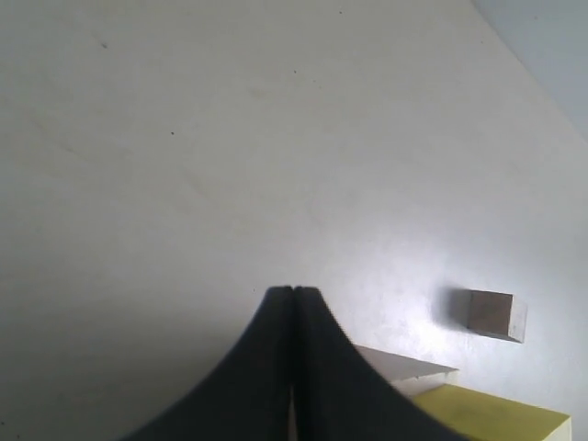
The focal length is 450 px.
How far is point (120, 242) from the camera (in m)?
0.21
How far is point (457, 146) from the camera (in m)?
0.45
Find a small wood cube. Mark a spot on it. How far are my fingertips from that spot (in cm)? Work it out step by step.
Where the fingertips would meet: pixel (298, 320), depth ≈ 12.0 cm
Small wood cube: pixel (497, 312), depth ≈ 43.3 cm
Forward = object depth − fingertip depth = 43.3 − 12.0 = 31.3 cm
Right of the fingertips ≈ 19.3 cm
Down from the fingertips ≈ 7.5 cm
Distance = √(forward² + right² + down²) = √(31.3² + 19.3² + 7.5²) = 37.5 cm
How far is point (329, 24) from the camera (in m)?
0.32
